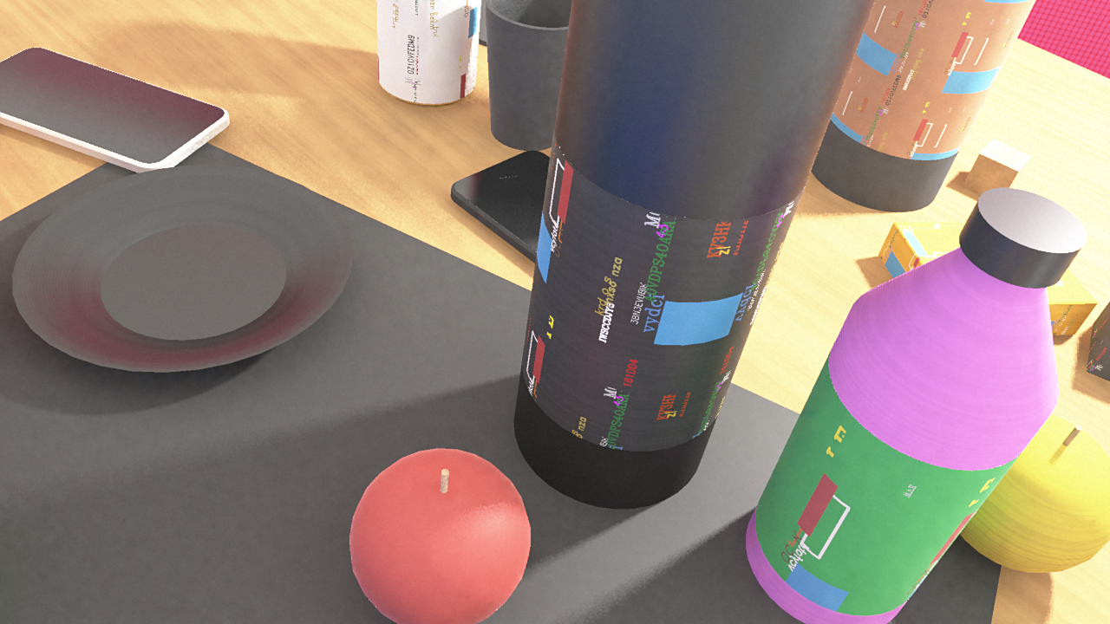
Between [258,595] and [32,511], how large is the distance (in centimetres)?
9.7

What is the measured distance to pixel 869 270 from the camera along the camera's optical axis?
524 millimetres

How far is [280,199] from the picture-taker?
1.578 ft

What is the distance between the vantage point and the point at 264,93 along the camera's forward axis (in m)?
0.584

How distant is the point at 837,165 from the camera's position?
1.869ft

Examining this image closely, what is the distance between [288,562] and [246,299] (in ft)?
0.483

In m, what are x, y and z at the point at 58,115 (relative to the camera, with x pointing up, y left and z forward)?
(0.115, 0.290, 0.523)

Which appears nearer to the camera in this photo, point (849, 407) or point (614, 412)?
point (849, 407)

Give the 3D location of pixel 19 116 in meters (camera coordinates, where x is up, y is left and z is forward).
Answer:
(0.113, 0.310, 0.517)

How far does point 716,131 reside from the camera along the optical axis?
25.3cm

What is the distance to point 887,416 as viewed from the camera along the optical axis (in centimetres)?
27.6

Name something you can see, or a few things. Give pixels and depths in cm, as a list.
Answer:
- plate (182, 268): 44.8 cm
- bottle (916, 417): 26.9 cm

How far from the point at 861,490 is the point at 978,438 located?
0.045m

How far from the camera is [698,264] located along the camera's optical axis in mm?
287

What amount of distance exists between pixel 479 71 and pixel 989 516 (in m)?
0.443

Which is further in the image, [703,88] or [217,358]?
[217,358]

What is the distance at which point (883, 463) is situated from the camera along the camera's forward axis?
11.25 inches

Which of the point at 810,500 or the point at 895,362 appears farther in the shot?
the point at 810,500
